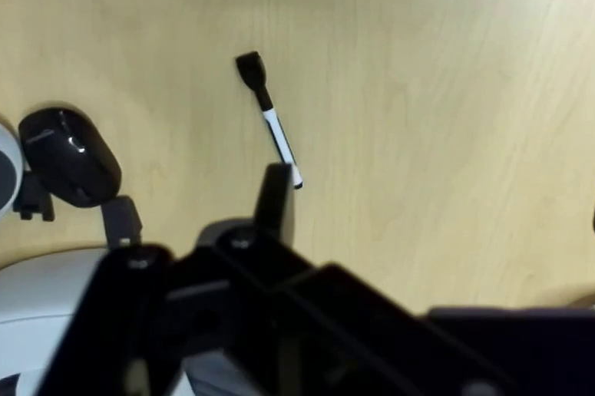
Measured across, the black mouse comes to 5.9 cm.
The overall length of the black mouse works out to 9.3 cm.
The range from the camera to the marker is 43.9 cm.
